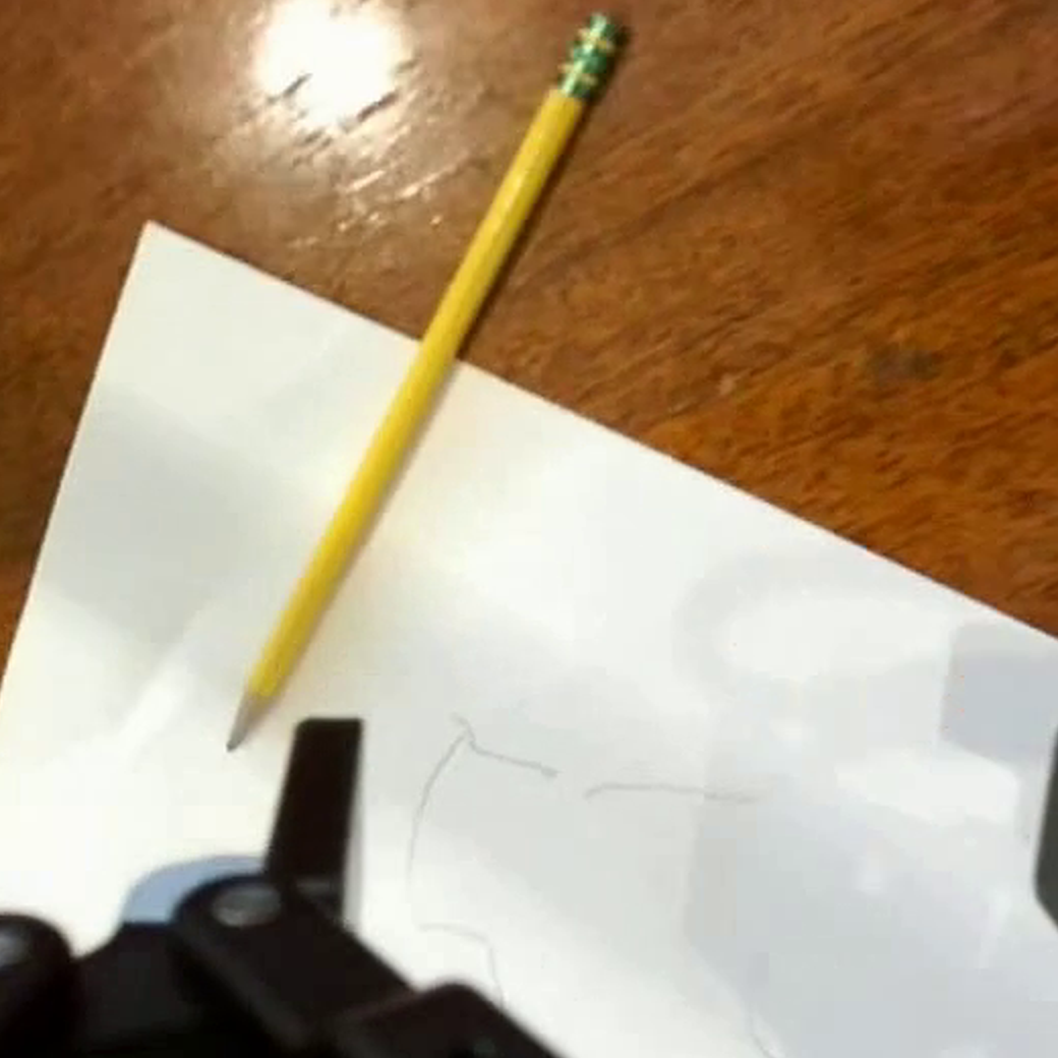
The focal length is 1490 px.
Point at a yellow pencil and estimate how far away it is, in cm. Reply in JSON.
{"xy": [597, 43], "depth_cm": 27.6}
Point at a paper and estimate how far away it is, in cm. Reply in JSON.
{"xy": [713, 725], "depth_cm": 30.7}
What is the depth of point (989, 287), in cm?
27.1
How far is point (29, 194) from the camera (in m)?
0.318
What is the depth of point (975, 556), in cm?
28.4
